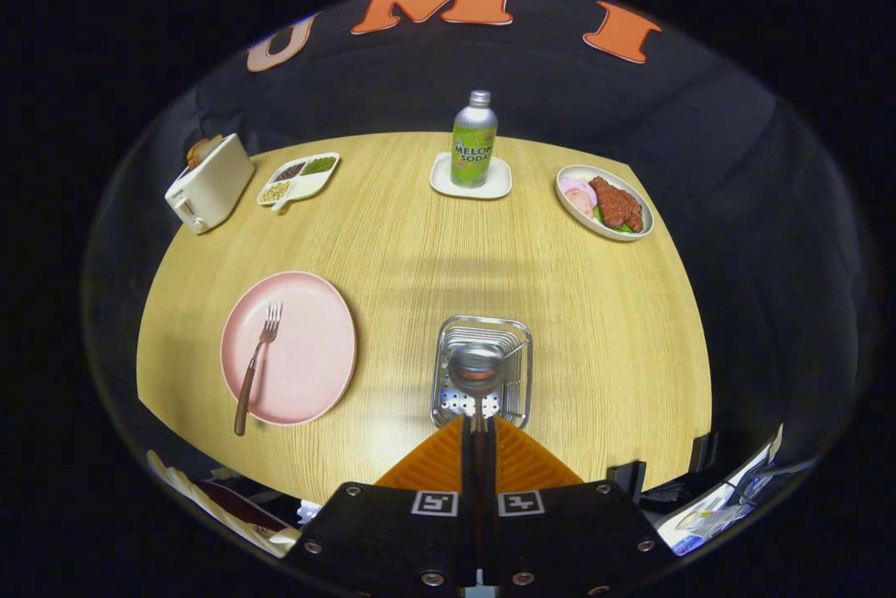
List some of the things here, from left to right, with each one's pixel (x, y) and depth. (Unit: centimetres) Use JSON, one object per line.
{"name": "fork with brown handle", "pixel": [271, 324], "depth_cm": 26.6}
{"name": "pink plate", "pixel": [301, 374], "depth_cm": 25.0}
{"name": "white divided dish", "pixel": [301, 187], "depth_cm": 35.5}
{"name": "green melon soda bottle", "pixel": [474, 129], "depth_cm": 27.8}
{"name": "white divided dish", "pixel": [498, 183], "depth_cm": 40.5}
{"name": "cooked meat", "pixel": [618, 208], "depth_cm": 38.6}

